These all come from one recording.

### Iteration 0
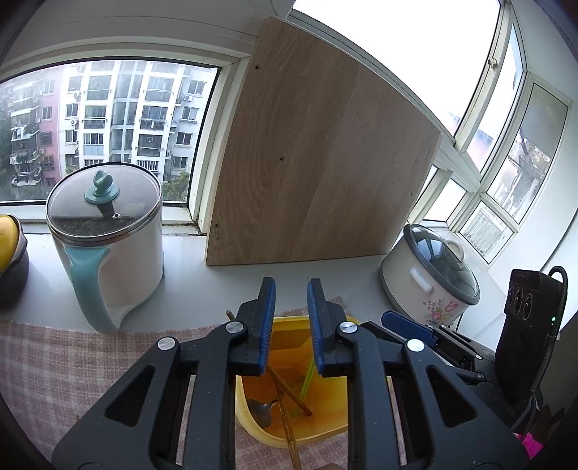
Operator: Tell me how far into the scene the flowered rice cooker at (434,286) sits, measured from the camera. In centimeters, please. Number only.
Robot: 36.8
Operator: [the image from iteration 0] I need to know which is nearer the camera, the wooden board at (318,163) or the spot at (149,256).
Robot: spot at (149,256)

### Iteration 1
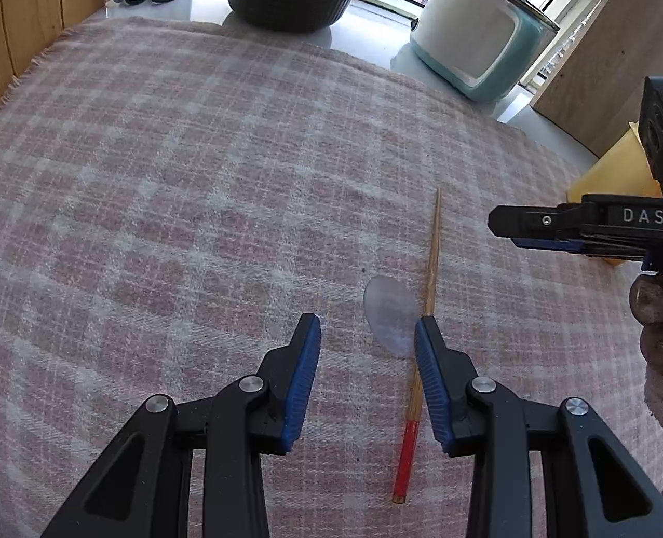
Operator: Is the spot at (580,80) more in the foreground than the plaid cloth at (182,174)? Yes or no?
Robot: No
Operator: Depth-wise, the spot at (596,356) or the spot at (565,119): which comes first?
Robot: spot at (596,356)

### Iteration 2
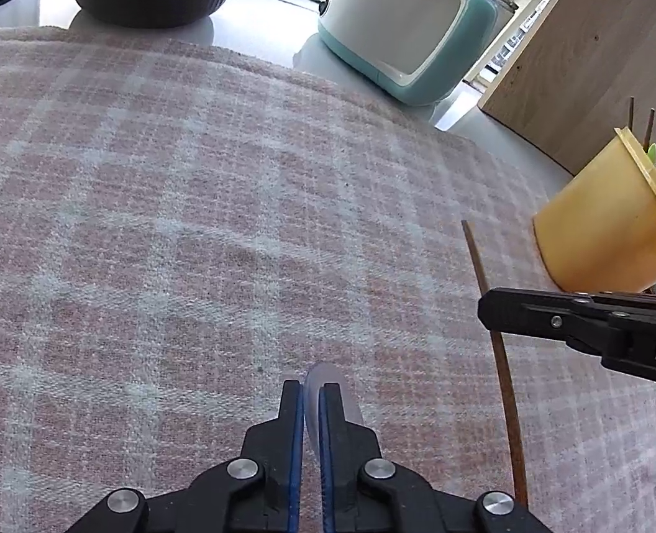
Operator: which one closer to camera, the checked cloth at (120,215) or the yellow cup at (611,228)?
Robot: checked cloth
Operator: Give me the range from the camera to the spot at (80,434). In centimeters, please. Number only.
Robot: 10.7

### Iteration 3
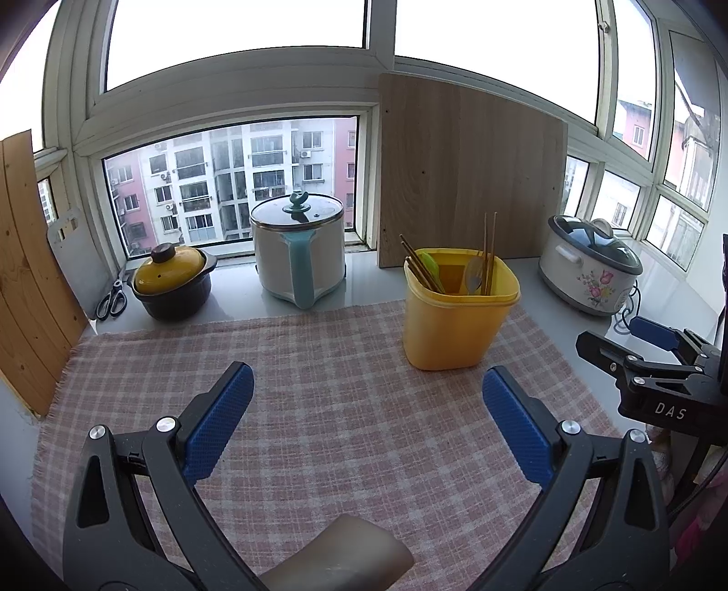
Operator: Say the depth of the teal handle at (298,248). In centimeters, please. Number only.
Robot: 40.0
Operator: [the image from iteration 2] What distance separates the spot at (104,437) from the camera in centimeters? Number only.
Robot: 11.1
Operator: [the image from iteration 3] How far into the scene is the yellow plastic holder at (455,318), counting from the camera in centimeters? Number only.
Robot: 31.1
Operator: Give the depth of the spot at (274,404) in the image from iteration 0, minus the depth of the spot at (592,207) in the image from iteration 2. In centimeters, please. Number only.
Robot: -5.5
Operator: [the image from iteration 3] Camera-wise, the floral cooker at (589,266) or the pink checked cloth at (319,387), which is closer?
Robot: pink checked cloth
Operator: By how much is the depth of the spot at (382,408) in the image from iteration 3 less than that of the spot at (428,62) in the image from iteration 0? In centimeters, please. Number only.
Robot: 10.0
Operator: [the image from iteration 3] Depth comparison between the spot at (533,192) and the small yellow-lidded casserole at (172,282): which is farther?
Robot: spot at (533,192)
